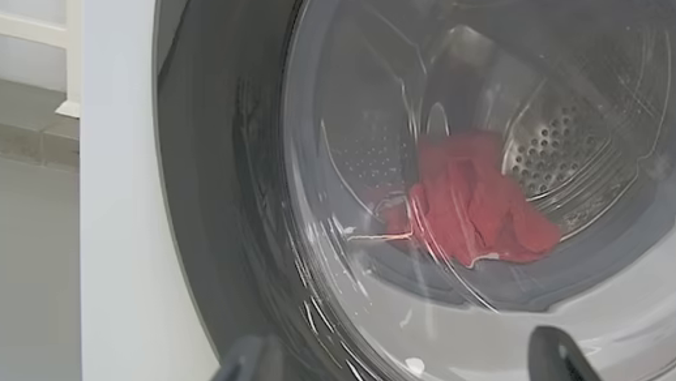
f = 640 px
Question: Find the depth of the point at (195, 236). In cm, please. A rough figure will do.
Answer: Around 46 cm.

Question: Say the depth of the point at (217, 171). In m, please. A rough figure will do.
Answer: Around 0.44 m.

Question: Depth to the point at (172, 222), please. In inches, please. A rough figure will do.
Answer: Around 18 in.

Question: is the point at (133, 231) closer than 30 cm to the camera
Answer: No.

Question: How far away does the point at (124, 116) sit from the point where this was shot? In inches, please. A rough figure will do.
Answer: Around 18 in.

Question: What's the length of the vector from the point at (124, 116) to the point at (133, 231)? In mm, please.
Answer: Around 85 mm.

